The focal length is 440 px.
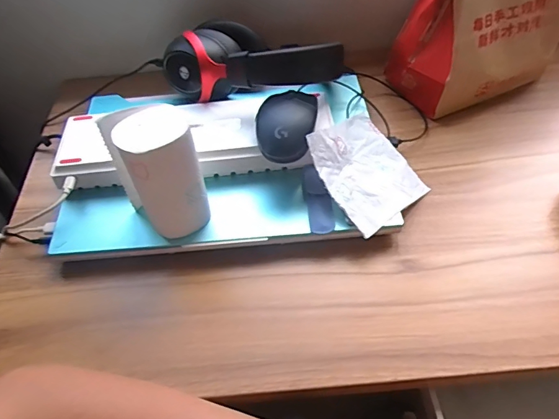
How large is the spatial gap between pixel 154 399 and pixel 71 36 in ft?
2.20

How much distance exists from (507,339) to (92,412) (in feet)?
1.13

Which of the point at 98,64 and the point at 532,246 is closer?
the point at 532,246

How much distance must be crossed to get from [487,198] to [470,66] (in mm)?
157

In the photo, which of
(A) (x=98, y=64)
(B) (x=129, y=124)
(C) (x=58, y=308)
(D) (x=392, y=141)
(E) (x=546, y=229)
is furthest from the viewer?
(A) (x=98, y=64)

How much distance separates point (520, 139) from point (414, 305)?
0.28 meters

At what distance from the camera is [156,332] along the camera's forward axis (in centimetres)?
40.3

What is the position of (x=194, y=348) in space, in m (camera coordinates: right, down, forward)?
(-0.077, 0.125, 0.395)

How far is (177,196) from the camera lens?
0.39 meters

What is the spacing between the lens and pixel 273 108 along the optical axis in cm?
45.5

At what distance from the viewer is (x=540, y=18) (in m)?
0.54

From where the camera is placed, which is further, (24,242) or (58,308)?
(24,242)

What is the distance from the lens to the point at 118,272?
0.43 metres

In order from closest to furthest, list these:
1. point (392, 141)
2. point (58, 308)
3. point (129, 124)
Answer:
point (129, 124), point (58, 308), point (392, 141)

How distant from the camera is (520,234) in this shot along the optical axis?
46.1 centimetres

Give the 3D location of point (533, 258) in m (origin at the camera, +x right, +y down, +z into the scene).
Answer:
(0.247, 0.048, 0.443)

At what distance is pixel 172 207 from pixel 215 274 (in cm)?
8.1

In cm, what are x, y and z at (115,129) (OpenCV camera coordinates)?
(-13.7, -6.7, 36.3)

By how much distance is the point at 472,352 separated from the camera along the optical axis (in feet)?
1.27

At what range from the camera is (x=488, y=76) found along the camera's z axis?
1.792 feet

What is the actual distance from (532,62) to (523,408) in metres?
0.41

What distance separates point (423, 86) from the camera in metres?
0.55

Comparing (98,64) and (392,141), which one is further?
(98,64)
